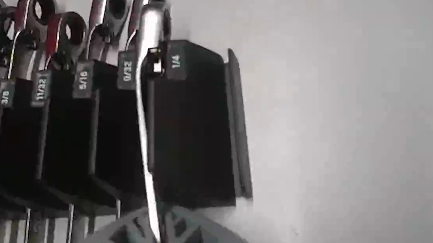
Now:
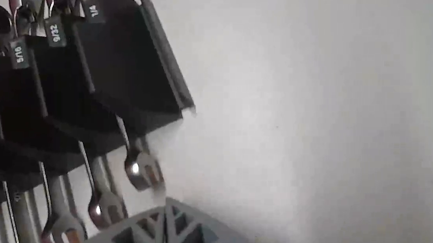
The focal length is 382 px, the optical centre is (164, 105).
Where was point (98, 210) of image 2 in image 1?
hidden
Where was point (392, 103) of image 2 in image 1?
out of view
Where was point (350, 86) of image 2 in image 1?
out of view
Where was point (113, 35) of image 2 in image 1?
moved
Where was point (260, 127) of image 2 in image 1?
[330, 173]
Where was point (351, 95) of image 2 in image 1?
out of view
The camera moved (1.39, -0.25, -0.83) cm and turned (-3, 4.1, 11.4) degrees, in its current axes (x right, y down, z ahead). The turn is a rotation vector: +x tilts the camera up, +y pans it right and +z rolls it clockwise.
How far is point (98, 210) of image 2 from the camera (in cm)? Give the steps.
Same point in image 1: hidden, so can't triangulate
Depth ≈ 14.0 cm
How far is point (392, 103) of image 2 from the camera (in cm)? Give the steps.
Same point in image 1: out of view, so can't triangulate
Depth ≈ 12.2 cm
